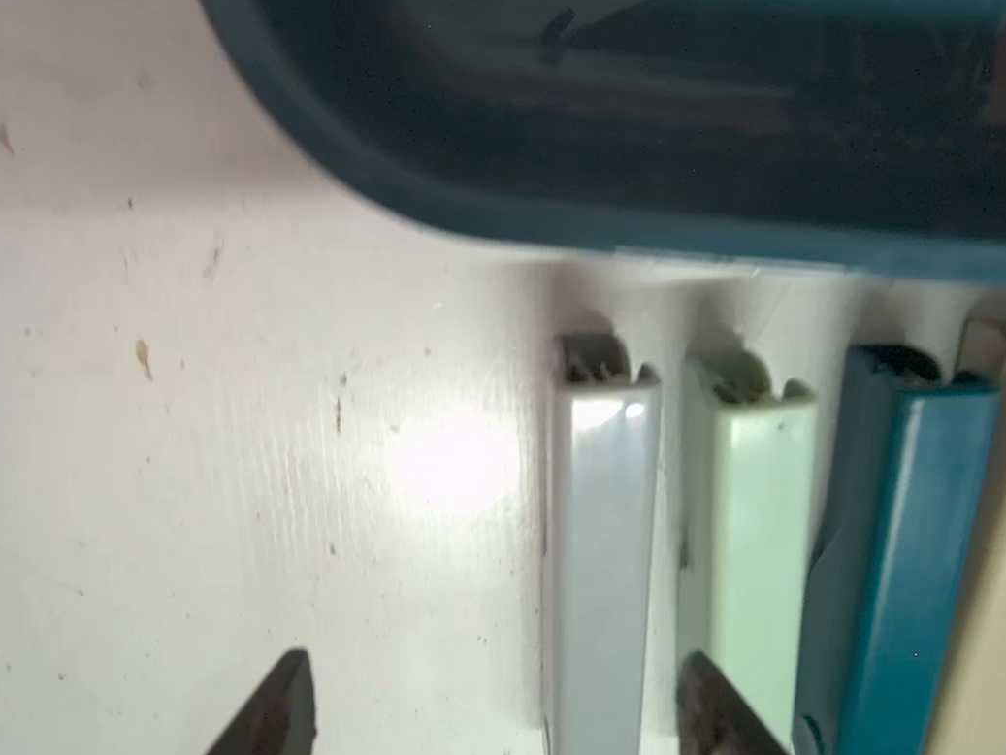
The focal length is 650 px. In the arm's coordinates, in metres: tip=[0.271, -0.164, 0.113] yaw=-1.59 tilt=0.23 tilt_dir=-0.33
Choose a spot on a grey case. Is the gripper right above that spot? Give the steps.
Grey case: pixel (599, 575)
Spot straight below the gripper: (460, 415)
Gap right in the image ≈ 0.035 m
Gap up in the image ≈ -0.031 m
Image right, in the arm's axes = (cos(yaw), sin(yaw)) = (cos(-1.59), sin(-1.59)) = (-0.019, -1.000)
Image up, in the arm's axes = (-sin(yaw), cos(yaw)) = (1.000, -0.019)
Move = gap right · image right + gap up · image up = 0.035 · (-0.019, -1.000) + (-0.031) · (1.000, -0.019) = (-0.032, -0.034) m
New position = tip + move = (0.271, -0.164) + (-0.032, -0.034) = (0.239, -0.198) m
Distance to move = √((-0.032)² + (-0.034)²) = 0.047 m
Lined up (within 0.02 m)? 0.047 ≥ 0.02, so no
